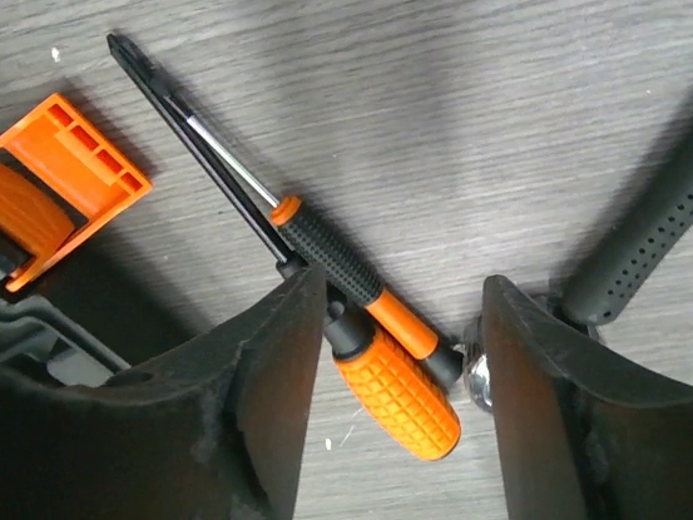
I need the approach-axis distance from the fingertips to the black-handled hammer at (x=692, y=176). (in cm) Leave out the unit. 2.6
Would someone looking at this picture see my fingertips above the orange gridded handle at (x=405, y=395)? yes
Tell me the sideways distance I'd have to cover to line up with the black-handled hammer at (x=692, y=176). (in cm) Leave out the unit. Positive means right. 8.3
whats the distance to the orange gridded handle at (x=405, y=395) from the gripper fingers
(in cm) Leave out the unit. 7.0
